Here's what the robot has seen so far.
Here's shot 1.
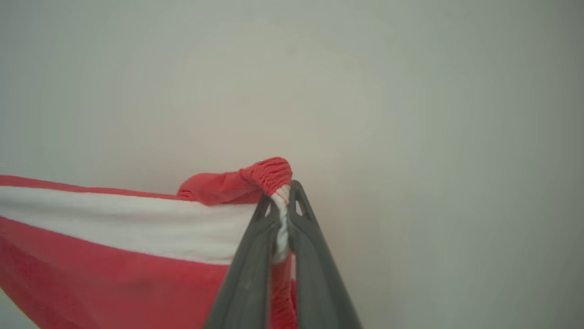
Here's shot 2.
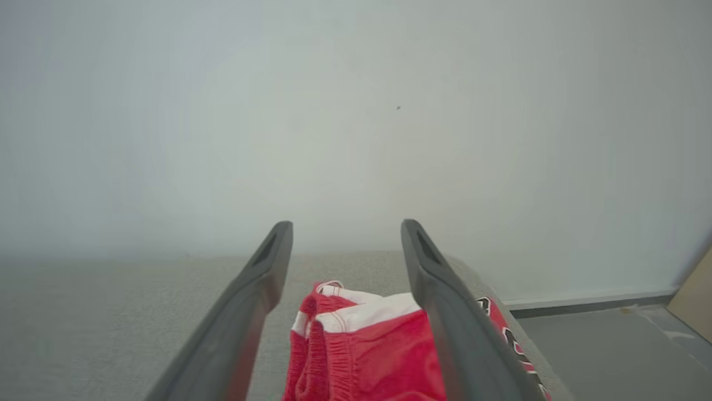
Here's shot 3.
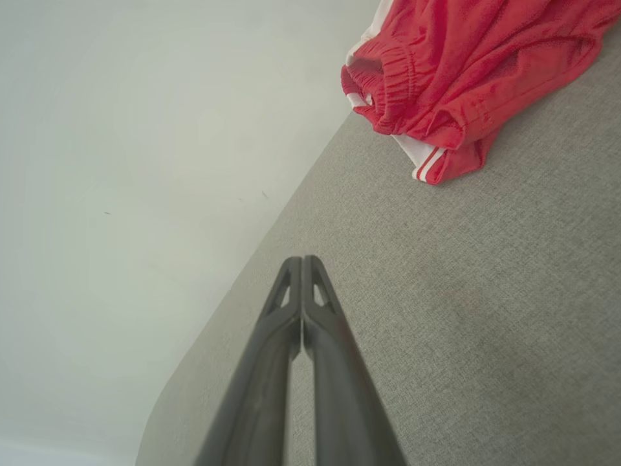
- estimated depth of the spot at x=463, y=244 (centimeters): 19.9
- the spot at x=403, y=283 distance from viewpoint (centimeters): 22.5
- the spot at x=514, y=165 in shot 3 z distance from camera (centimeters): 19.6
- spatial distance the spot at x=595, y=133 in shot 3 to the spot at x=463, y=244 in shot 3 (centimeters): 8.7
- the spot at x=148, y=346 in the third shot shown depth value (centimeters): 78.1
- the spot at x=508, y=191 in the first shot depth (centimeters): 19.2
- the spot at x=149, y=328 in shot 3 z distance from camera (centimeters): 75.5
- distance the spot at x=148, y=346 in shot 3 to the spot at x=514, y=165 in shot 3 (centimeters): 85.7
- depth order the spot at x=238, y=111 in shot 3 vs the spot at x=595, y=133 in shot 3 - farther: spot at x=238, y=111 in shot 3
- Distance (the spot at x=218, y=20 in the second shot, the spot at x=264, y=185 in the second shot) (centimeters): 25.5
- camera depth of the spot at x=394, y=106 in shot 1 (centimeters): 22.1
